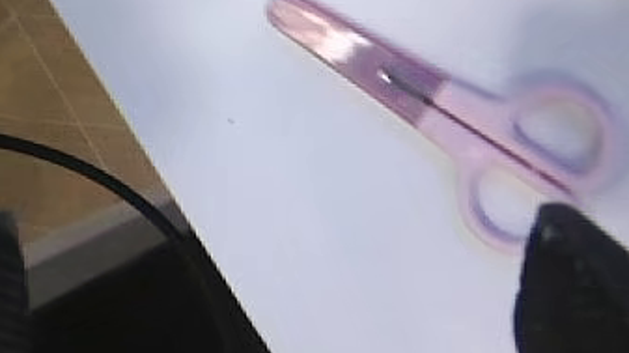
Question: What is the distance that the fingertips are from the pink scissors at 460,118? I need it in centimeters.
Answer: 17

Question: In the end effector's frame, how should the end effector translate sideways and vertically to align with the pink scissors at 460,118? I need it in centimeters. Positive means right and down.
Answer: 6, 6

